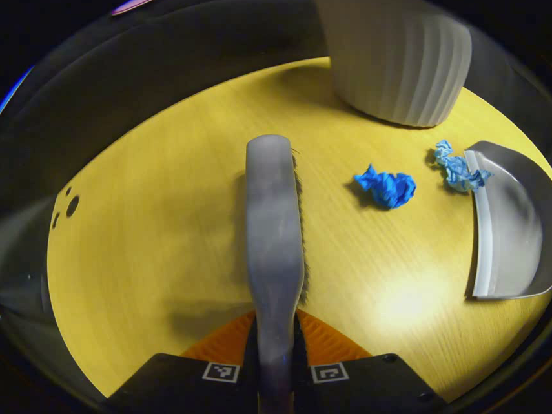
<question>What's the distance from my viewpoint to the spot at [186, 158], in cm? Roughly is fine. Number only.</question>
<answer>23</answer>
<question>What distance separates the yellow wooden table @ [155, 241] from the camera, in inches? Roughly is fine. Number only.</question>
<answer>7</answer>
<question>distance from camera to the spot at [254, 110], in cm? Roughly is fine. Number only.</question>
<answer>26</answer>
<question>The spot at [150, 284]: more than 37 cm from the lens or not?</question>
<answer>no</answer>
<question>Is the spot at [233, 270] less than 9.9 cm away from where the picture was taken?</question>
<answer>no</answer>
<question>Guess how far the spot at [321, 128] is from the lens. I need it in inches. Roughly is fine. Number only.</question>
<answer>9</answer>
